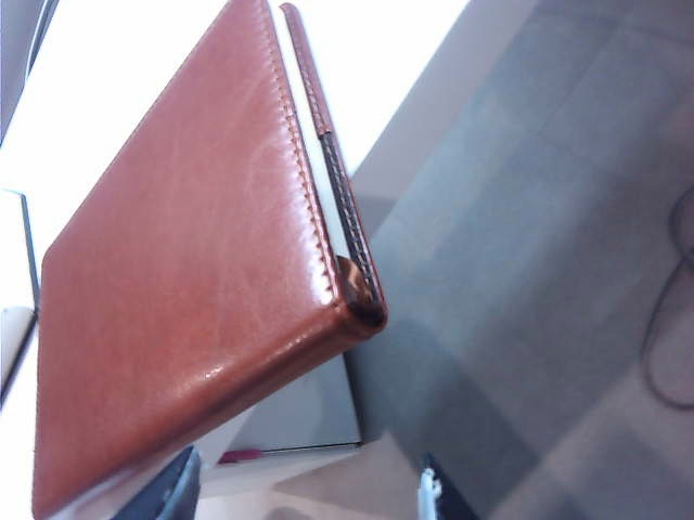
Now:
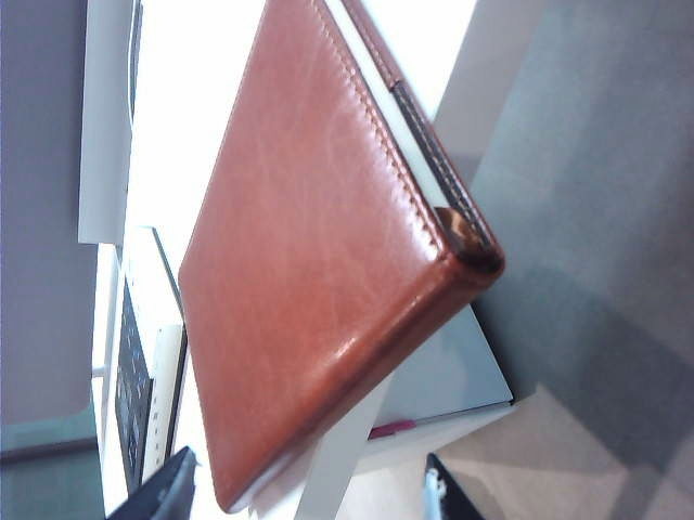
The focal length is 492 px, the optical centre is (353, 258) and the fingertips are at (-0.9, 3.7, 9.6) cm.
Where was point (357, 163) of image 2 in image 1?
[274, 196]
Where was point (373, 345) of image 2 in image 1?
[249, 372]
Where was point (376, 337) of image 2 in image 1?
[254, 365]
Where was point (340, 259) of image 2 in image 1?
[235, 283]
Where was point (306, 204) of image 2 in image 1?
[212, 220]
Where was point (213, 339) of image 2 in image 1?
[70, 333]
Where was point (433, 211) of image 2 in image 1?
[335, 260]
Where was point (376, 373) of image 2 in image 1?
[247, 399]
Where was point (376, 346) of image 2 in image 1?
[252, 373]
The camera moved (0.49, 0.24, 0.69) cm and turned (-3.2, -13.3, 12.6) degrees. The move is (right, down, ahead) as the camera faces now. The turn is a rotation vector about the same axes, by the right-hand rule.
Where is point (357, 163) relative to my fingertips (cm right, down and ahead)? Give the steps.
Match in image 1: (274, 196)
Lens distortion: small
With the camera's turn undone = (274, 196) rotated by (3.2, 13.3, -12.6) degrees = (373, 175)
Shift in x = 373 − 357 = 16 px
Pixels from centre = 373 − 353 = 20 px
Depth = (focal length × move right − pixels from centre × move ahead) / shift = (492 × 0.49 − 20 × 0.69) / 16 = (241.08 − 13.8) / 16 = 227.28 / 16 = 14.2 cm
Right of the camera = (x − centre x) × depth / focal length = (357 − 353) × 14.2 / 492 = 0.1 cm
Down from the camera = (y − centre y) × depth / focal length = (163 − 258) × 14.2 / 492 = -2.7 cm
Offset = (right, down, depth) − fingertips = (0.1, -2.7, 14.2) − (-0.9, 3.7, 9.6) = (1.0, -6.4, 4.6) cm
Would closing now pinch that exact spot? no
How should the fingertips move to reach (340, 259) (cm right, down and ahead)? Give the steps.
Match in image 1: (235, 283)
Lens distortion: small, but the shift is too small to rely on once the turn is undone
Depth by eye ≈ 14.5 cm
Right of the camera = (x − centre x) × depth / focal length = (340 − 353) × 14.5 / 492 = -0.4 cm
Down from the camera = (y − centre y) × depth / focal length = (259 − 258) × 14.5 / 492 = 0.0 cm
Offset = (right, down, depth) − fingertips = (-0.4, 0.0, 14.5) − (-0.9, 3.7, 9.6) = (0.5, -3.7, 4.9) cm
Would closing now pinch that exact spot? no
